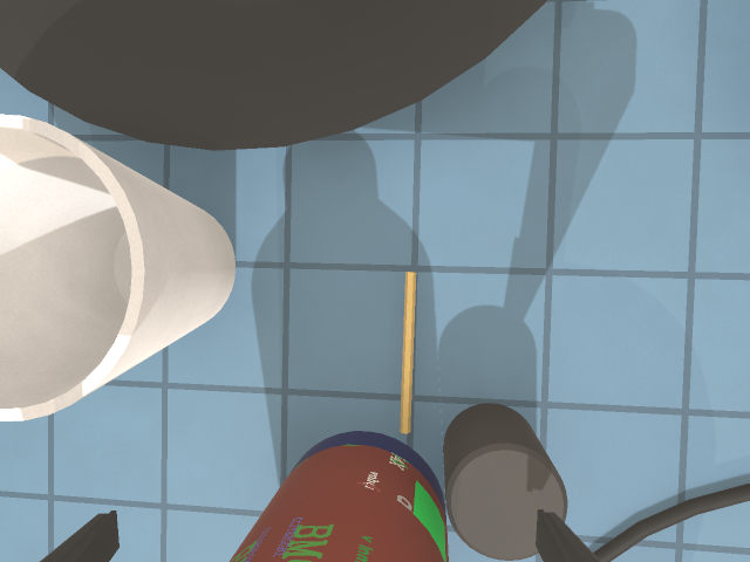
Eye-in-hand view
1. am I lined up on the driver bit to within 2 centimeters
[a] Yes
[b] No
b
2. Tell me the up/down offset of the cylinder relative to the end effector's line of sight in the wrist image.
up 0.4 centimeters
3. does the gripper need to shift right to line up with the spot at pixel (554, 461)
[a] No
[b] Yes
b
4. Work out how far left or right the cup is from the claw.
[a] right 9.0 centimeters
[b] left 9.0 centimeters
b
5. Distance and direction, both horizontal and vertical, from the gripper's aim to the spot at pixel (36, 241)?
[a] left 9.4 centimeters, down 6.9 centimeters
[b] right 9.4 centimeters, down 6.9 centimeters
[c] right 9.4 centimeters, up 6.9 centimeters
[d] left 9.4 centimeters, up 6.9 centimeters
d
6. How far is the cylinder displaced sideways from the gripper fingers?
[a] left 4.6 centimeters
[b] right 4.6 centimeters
b
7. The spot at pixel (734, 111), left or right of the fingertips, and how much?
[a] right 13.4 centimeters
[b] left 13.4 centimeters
a
